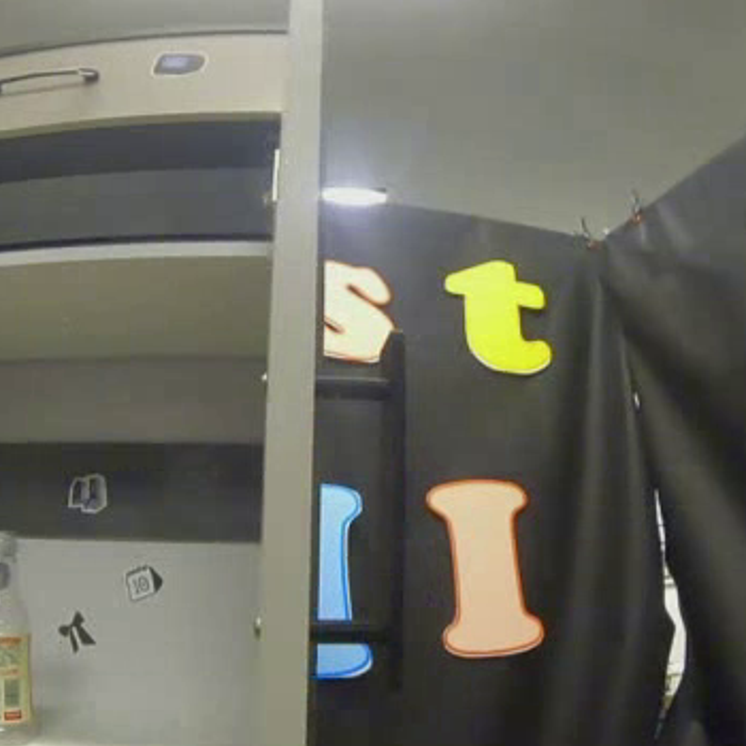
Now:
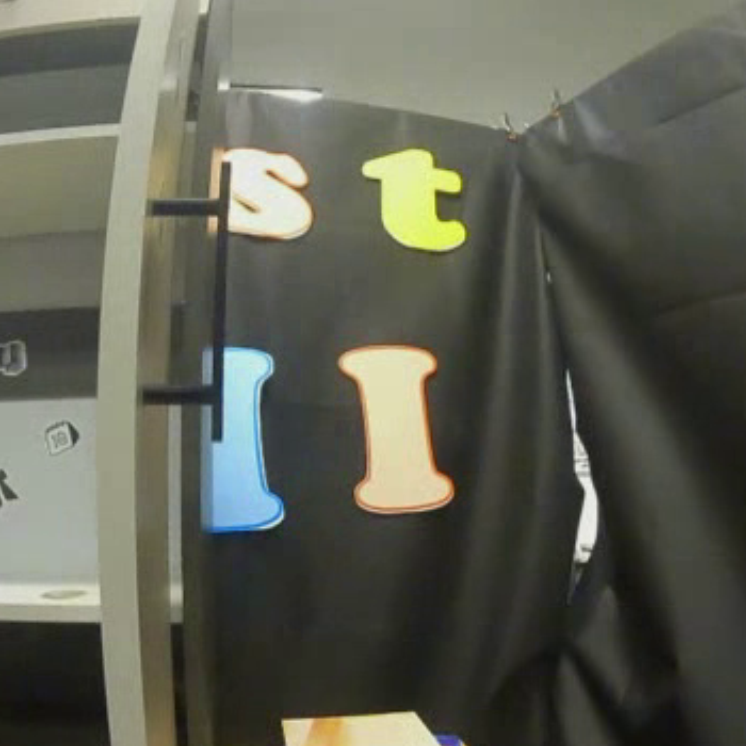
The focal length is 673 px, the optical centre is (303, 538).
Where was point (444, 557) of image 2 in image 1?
[531, 702]
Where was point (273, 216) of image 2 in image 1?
[357, 336]
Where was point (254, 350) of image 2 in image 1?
[342, 487]
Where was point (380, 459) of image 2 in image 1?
[469, 600]
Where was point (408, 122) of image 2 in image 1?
[487, 230]
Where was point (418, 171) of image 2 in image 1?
[501, 285]
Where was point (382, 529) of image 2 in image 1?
[470, 674]
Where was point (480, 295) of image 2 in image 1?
[567, 420]
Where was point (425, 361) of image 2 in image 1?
[514, 496]
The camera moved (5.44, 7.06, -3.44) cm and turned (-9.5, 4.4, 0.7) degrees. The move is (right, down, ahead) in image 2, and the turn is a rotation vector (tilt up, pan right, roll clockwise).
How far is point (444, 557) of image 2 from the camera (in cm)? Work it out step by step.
In image 1: (531, 702)
Lens distortion: too large to triangulate
Estimated depth ≈ 105.0 cm
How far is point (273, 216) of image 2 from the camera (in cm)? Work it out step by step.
In image 1: (357, 336)
Lens distortion: too large to triangulate
Estimated depth ≈ 98.5 cm
